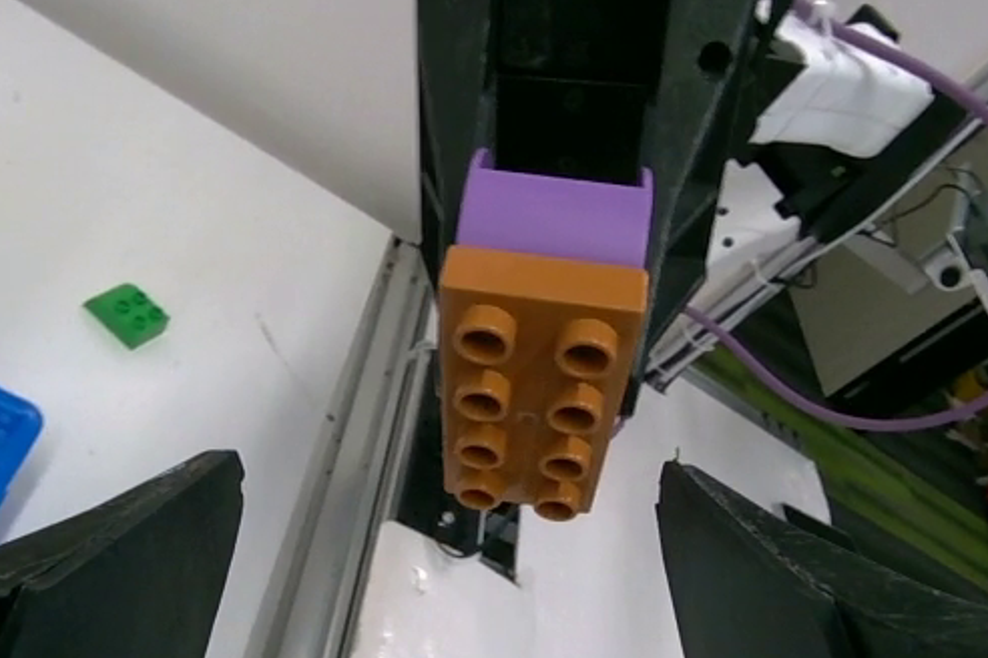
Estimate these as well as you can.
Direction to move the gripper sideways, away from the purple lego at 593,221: left.
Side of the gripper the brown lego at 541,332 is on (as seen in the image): right
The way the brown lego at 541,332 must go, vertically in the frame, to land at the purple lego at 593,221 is up.
